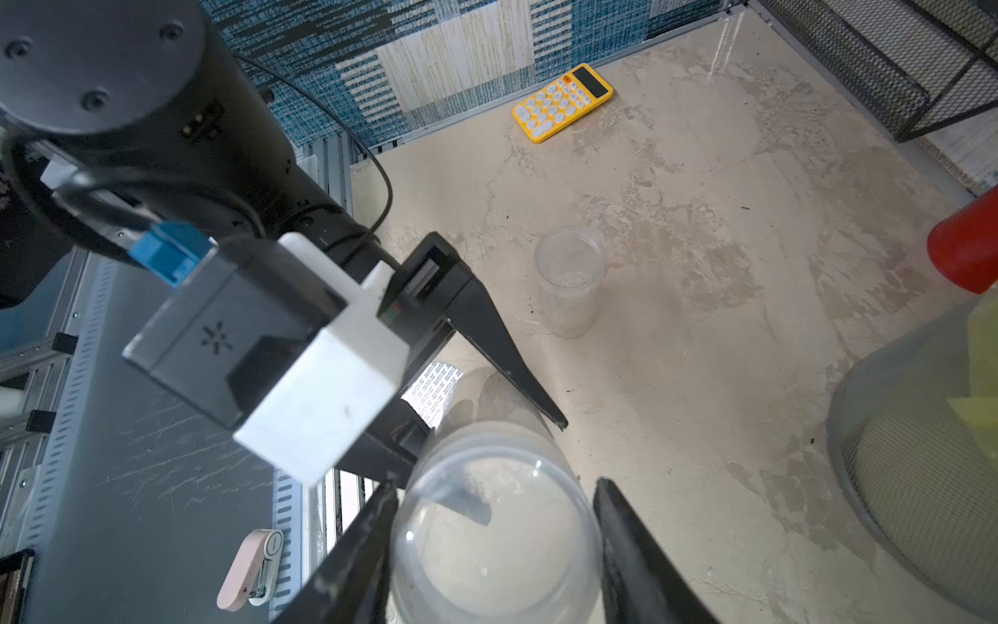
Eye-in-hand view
i need the depth for the translucent lid at x=494, y=540 Roughly 8.5cm from the viewpoint.
